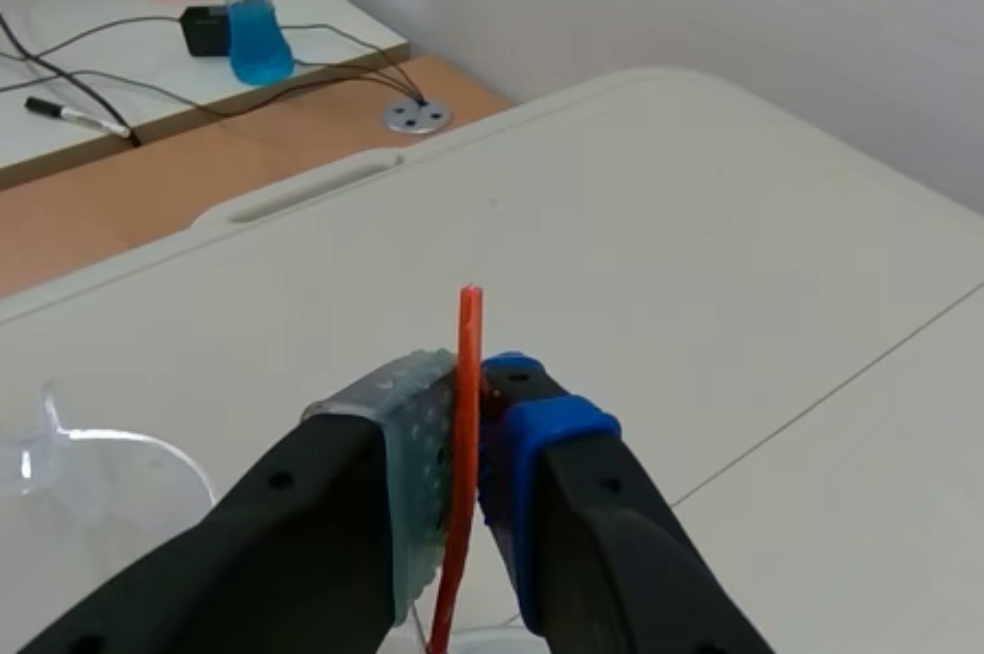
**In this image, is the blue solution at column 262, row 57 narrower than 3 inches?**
Yes.

